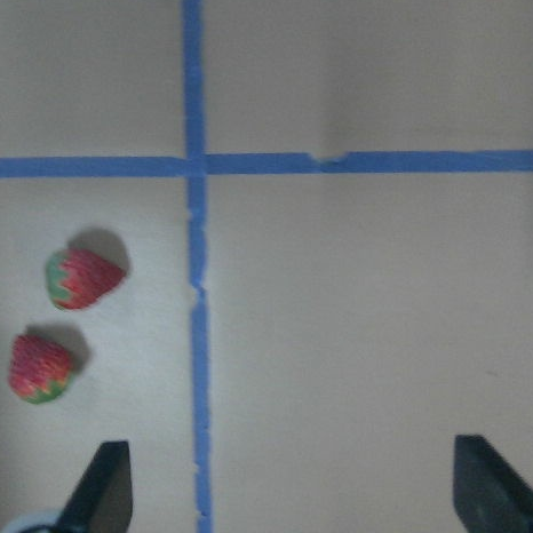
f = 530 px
fingertips → the strawberries = 136 mm
